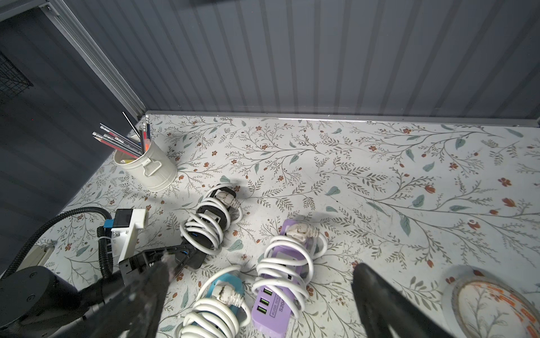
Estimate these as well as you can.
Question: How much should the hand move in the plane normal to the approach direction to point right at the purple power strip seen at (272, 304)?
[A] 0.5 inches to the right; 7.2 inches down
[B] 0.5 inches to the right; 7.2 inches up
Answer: A

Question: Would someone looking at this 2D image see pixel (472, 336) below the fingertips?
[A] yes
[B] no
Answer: A

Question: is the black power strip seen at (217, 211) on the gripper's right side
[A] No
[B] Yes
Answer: A

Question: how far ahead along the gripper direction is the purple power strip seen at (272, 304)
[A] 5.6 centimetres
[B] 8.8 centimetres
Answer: B

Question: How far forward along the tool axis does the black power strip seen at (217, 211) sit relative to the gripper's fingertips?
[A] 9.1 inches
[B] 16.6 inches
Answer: A

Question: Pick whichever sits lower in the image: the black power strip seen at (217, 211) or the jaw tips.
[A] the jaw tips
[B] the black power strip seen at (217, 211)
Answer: A

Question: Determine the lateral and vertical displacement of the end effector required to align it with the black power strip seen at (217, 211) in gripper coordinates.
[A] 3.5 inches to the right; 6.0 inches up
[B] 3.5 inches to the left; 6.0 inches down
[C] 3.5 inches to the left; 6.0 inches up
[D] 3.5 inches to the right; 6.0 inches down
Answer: B

